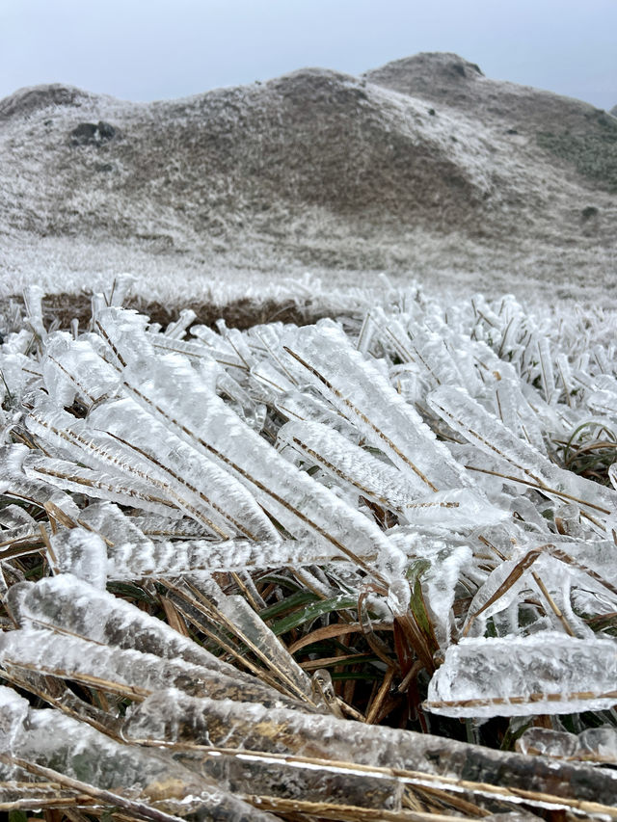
Input: Could you figure out which of the thin ice shard located at (254, 461) and the surface at (464, 658) is farther away?
[A] the thin ice shard located at (254, 461) [B] the surface at (464, 658)
Output: [A] the thin ice shard located at (254, 461)
Input: Estimate depth: the surface at (233, 638).
[A] 31.1cm [B] 65.3cm
Output: [A] 31.1cm
Input: Am I right that the surface at (333, 352) is closer to the camera than the surface at (170, 676), or not?
[A] No [B] Yes
Output: [A] No
Input: Measure how far the thin ice shard located at (254, 461) and the surface at (464, 658) are from each other.
[A] 12.8cm [B] 26.3cm
Output: [A] 12.8cm
Input: How far off is the surface at (233, 638) from the surface at (170, 676)?
[A] 6.8cm [B] 13.4cm [C] 26.3cm
Output: [A] 6.8cm
